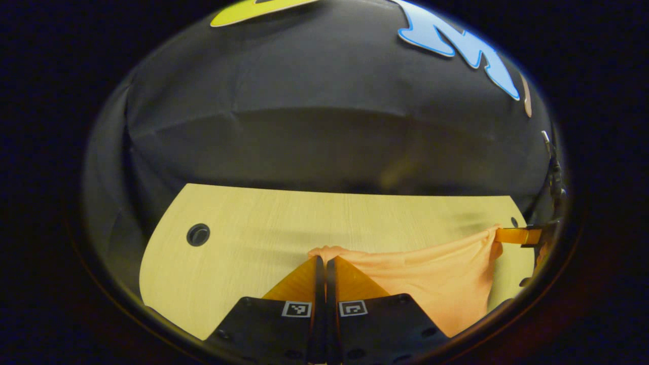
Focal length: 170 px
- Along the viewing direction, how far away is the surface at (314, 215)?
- 313 mm
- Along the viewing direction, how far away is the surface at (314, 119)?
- 289 mm
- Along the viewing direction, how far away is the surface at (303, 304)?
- 61 mm
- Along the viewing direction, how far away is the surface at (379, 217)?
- 313 mm
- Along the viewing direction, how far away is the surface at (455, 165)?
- 316 mm
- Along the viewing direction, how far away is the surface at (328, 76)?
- 231 mm
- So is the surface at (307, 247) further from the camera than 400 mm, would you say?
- no
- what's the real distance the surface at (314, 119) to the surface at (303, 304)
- 312 mm
